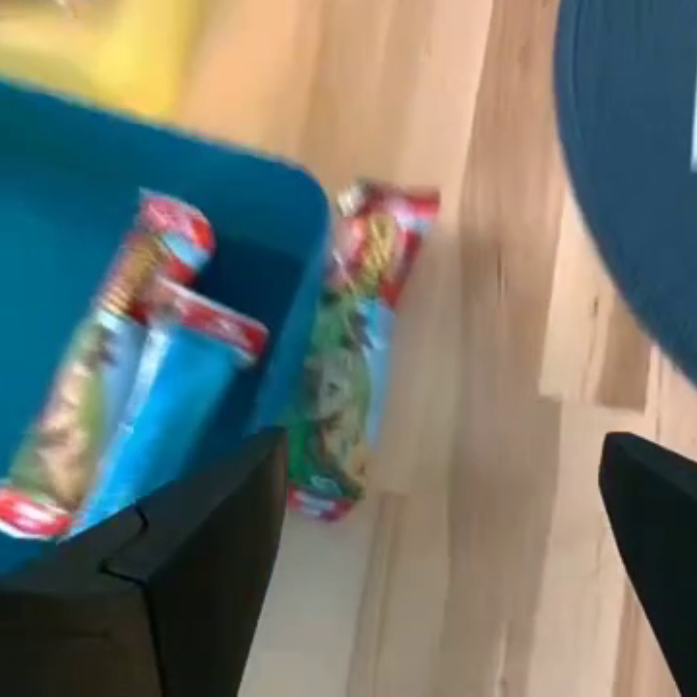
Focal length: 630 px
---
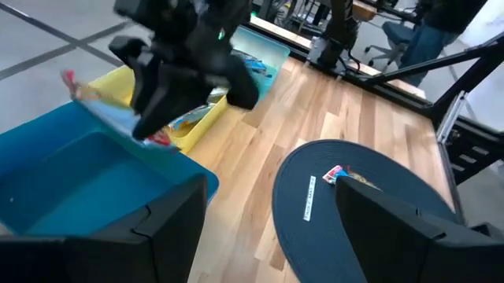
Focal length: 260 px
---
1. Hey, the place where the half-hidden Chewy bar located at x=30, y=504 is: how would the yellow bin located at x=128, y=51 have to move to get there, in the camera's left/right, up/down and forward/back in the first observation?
left by 0.034 m, then down by 0.162 m, then back by 0.003 m
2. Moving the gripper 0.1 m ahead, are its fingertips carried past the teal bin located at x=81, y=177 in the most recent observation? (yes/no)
no
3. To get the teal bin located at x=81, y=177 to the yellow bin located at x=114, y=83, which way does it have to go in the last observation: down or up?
up
